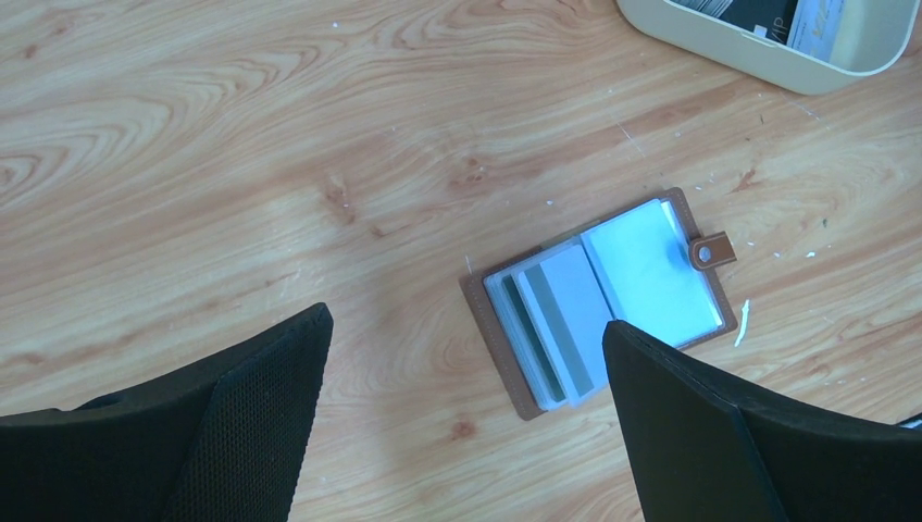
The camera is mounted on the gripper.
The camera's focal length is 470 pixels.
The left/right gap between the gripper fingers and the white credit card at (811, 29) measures 9 inches right.
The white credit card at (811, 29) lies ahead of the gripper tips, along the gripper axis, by 9 inches.
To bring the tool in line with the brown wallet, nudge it right.
